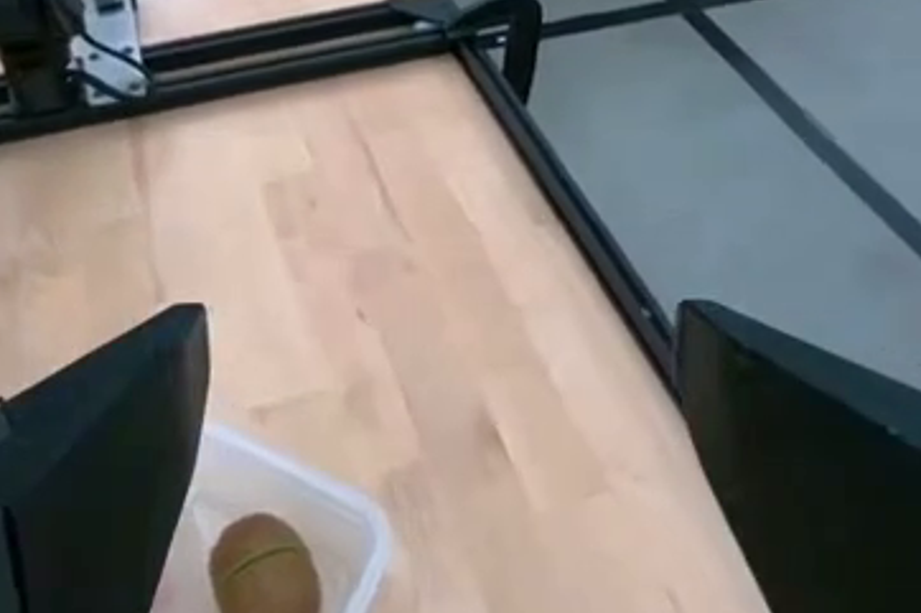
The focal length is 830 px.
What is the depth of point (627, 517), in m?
0.466
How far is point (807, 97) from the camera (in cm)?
202.1
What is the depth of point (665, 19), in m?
2.261
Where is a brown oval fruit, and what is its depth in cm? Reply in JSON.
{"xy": [263, 571], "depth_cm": 40.5}
